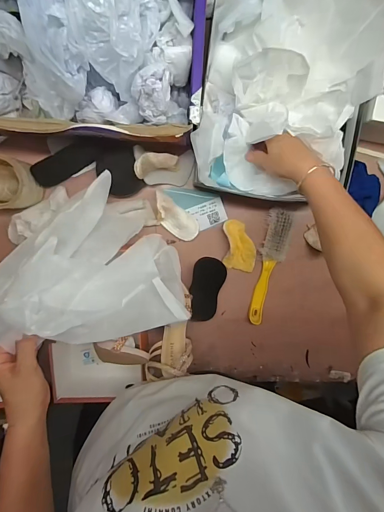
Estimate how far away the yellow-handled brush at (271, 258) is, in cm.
59.2
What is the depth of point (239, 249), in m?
0.573
